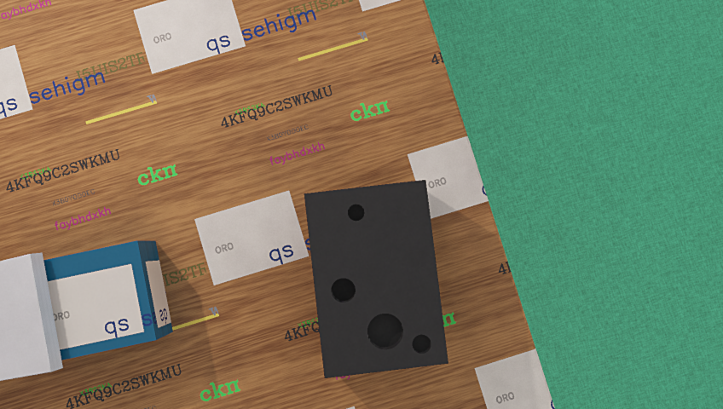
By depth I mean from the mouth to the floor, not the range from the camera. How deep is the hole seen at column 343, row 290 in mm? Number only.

15

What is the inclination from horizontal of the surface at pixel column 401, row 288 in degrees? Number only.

0

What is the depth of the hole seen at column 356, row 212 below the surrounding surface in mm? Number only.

10

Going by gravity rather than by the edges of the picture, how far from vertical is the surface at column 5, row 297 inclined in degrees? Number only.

72

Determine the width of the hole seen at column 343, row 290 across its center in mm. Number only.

18

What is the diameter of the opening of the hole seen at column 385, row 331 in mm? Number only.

26

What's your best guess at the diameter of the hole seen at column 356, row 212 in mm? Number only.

13

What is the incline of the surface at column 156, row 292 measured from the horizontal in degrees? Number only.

90

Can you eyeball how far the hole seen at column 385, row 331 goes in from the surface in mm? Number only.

12

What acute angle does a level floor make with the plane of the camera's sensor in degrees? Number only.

4

